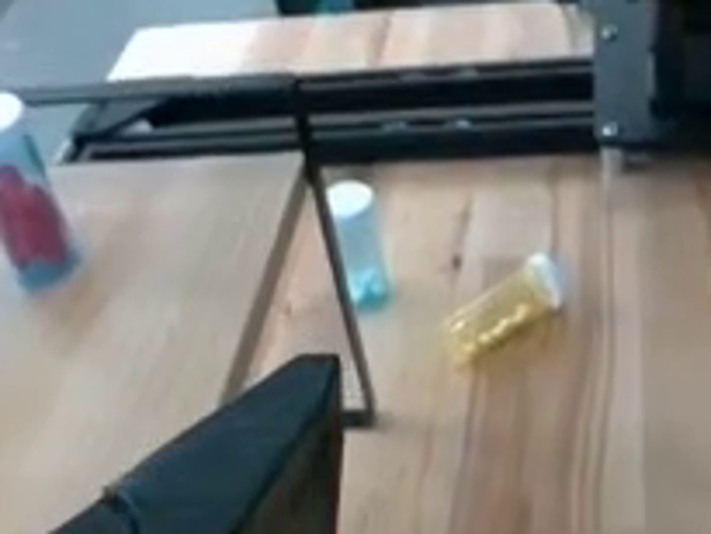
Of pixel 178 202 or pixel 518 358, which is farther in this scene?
pixel 518 358

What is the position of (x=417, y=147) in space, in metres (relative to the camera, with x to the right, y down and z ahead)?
(0.037, -0.069, 0.647)

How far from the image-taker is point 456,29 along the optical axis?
75.1 cm

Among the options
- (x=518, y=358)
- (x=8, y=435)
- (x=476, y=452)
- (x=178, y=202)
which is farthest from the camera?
(x=518, y=358)

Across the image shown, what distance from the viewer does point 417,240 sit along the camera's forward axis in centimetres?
59.5

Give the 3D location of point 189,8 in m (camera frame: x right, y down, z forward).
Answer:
(-0.390, -0.618, 2.704)

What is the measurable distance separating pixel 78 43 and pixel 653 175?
2.291 metres

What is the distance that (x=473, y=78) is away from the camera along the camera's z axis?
2.195ft

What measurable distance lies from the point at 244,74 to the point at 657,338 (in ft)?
1.194

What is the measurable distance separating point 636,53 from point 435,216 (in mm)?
161

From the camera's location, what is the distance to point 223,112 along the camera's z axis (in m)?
0.701

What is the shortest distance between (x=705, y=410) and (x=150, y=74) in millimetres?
468

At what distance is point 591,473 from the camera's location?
0.458 metres

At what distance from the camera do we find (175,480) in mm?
79

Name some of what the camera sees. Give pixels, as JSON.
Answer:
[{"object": "blue bottle", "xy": [352, 244]}]

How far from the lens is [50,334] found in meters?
0.362

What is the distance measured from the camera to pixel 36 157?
0.370 metres
